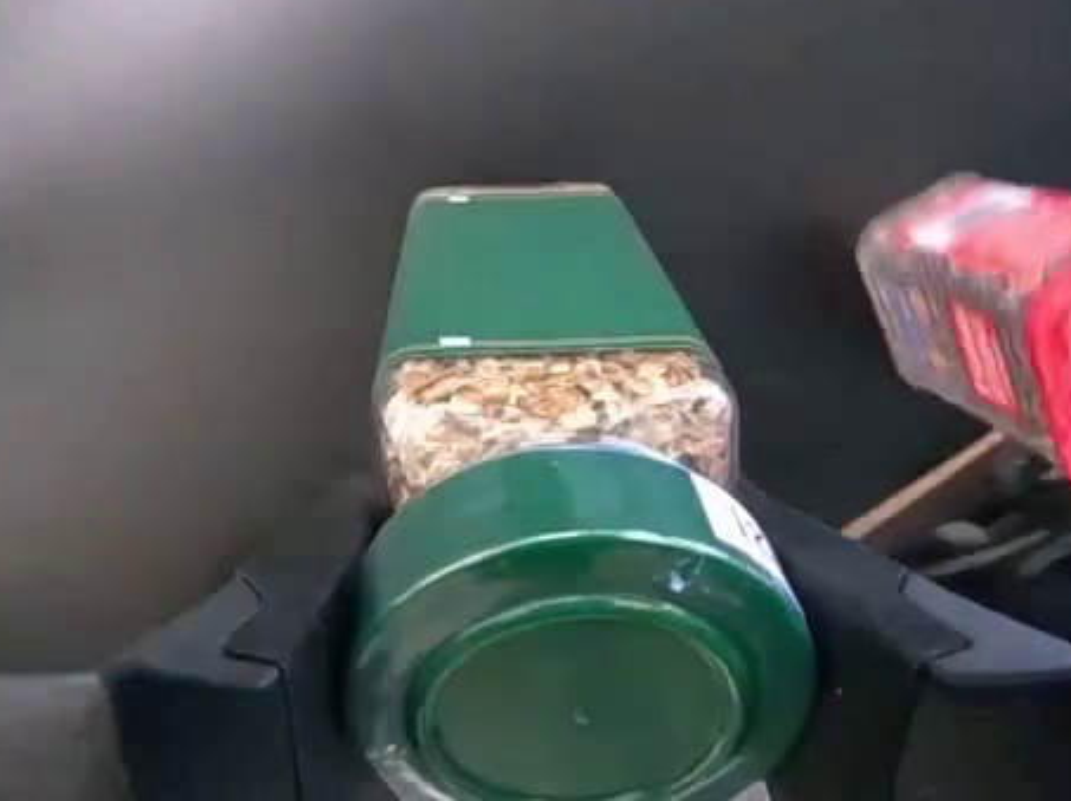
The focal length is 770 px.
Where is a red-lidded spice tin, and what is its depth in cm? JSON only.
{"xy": [1043, 289], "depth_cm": 18.7}
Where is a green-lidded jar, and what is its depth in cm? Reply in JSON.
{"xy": [587, 660], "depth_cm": 6.5}
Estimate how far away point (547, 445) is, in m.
0.076
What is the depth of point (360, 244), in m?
0.237
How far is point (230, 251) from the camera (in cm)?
23.2
